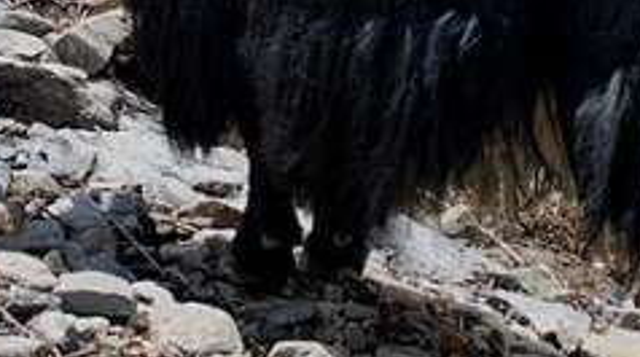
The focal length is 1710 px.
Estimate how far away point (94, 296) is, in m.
2.721
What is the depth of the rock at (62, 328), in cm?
260.7
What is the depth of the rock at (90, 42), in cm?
393.6
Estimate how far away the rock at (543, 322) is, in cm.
329.9
